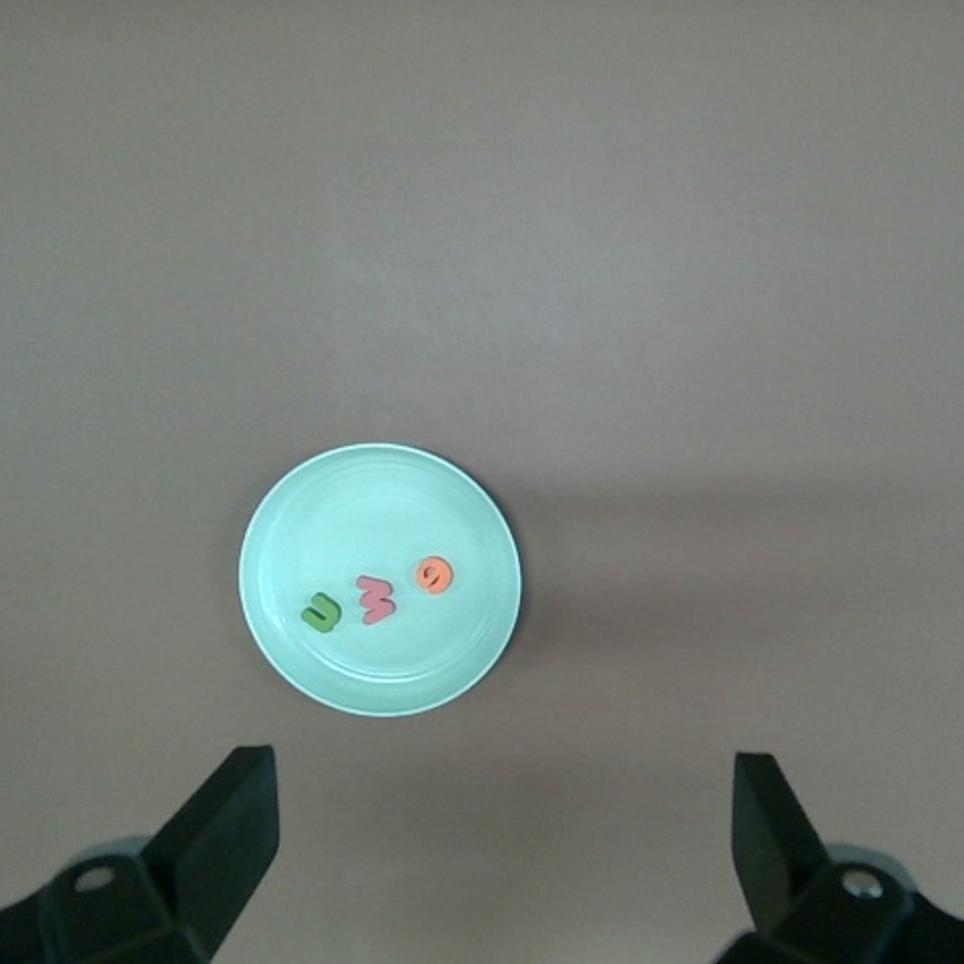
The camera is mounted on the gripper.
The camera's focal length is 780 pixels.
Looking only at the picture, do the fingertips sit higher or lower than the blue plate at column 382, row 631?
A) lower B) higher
A
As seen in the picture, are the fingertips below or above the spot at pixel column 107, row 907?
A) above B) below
A
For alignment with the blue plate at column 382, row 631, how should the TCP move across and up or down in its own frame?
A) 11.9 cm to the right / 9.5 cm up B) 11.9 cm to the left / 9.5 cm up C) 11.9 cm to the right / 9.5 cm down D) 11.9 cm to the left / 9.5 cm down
D
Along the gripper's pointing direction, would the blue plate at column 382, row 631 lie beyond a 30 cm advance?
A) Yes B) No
A
